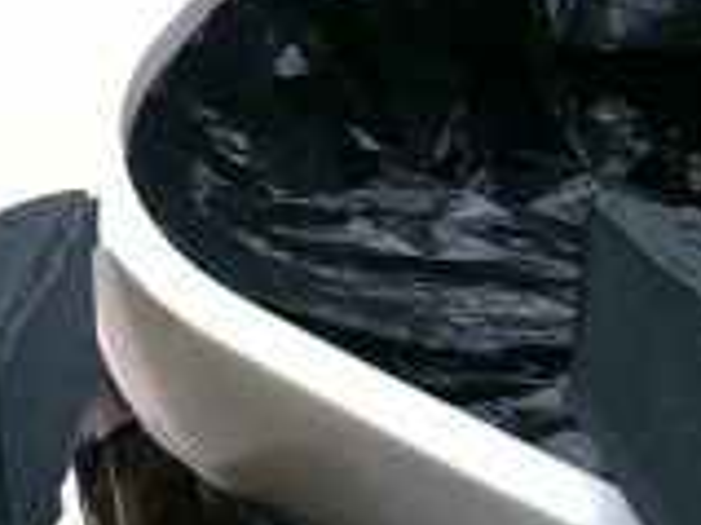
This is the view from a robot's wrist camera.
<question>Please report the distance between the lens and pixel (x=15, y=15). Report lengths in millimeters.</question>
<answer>Looks like 587 millimeters.</answer>
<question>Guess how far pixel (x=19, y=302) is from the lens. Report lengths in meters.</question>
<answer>That's 0.078 meters.</answer>
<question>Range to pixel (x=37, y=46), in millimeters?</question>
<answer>It's about 569 millimeters away.</answer>
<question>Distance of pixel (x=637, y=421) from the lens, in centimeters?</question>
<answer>About 9.2 centimeters.</answer>
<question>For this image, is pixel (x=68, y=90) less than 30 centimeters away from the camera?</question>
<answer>No.</answer>
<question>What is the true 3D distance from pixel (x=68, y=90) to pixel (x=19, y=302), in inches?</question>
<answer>Looks like 19.7 inches.</answer>
